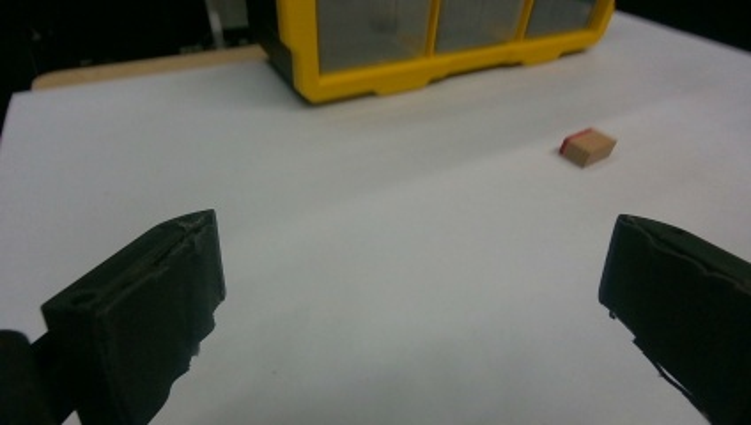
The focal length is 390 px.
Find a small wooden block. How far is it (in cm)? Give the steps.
Pixel: (587, 146)
Endpoints: (567, 137), (607, 157)
Apparent size = sqrt((607 - 567)**2 + (157 - 137)**2) = 45 px
True size ~ 3.7 cm
Distance from the camera = focal length * true size / apparent size = 390 * 3.7 / 45 = 32.1 cm
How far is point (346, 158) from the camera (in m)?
0.291
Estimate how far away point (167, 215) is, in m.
0.238
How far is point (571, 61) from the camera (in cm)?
45.8
